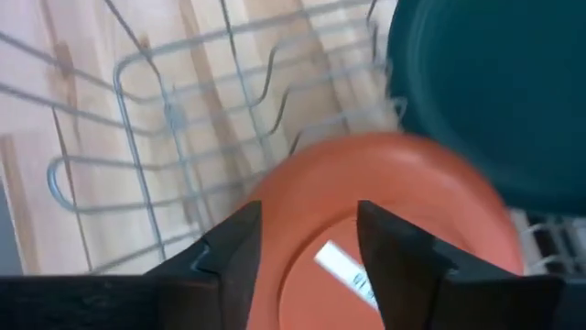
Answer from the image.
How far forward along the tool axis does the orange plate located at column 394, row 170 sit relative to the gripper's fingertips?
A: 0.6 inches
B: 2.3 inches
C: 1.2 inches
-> B
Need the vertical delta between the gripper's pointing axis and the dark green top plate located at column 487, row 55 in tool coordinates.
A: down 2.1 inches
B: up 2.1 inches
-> B
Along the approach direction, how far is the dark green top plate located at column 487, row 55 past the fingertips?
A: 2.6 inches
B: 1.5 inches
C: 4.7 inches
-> C
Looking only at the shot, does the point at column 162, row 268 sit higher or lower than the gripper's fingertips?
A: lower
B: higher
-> A
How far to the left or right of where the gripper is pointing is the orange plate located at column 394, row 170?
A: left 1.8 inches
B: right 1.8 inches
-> B
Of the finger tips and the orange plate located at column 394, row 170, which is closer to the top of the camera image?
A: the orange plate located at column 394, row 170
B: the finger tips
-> A
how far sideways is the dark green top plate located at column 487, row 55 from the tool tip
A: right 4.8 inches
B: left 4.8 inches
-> A
